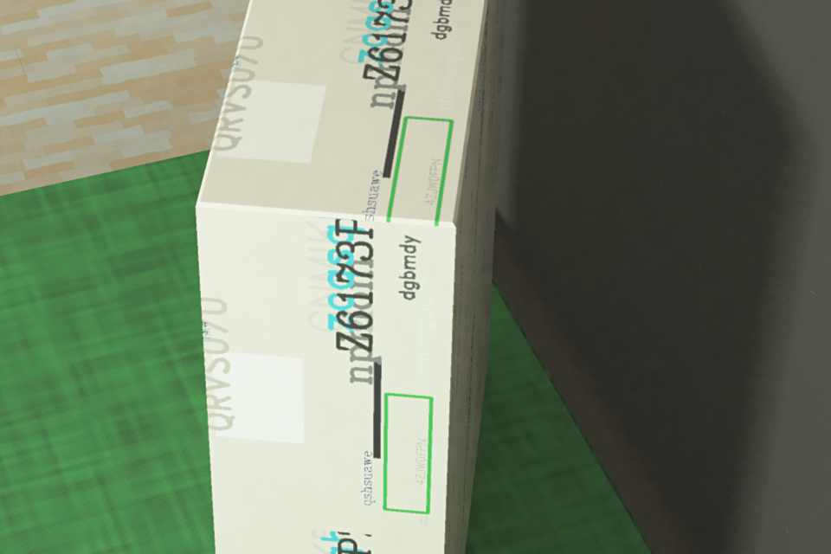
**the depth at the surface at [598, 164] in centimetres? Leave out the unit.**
75.8

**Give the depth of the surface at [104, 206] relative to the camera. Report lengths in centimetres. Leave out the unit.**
84.5

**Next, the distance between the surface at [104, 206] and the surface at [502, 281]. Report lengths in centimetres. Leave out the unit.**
14.4

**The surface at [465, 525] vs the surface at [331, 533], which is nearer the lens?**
surface at [331, 533]

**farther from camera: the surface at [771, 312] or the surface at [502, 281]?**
surface at [502, 281]

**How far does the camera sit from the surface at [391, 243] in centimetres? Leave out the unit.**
52.9

